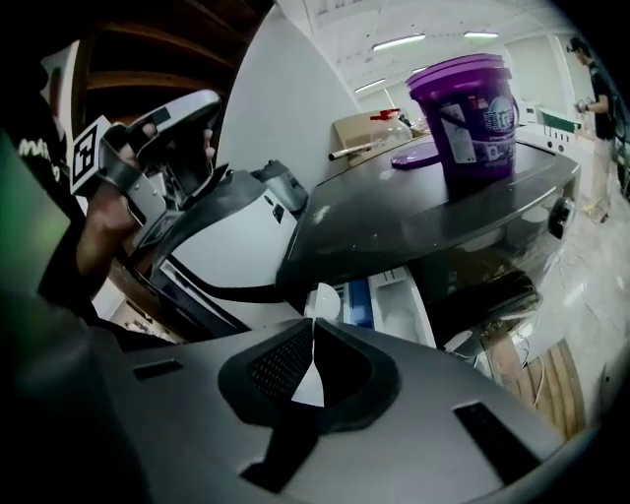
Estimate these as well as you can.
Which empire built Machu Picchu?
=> The Inca Empire
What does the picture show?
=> A fisheye view from a gripper shows a purple bucket on a dark, glossy surface in a bright white room, with a hand holding another gripper device on the left and a person in the background.
Of the spot at 409,250 and the spot at 394,234, which lies nearer to the camera?
=> the spot at 409,250
For this image, determine the depth of the point seen at 413,213. Use inches. A rough figure will do.
=> 7 inches
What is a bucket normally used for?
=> Holding or carrying things
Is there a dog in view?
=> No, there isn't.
